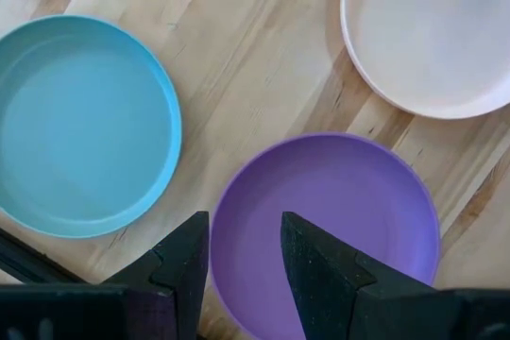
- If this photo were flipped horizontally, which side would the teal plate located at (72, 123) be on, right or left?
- Right.
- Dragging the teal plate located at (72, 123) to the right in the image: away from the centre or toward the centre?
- Toward the centre.
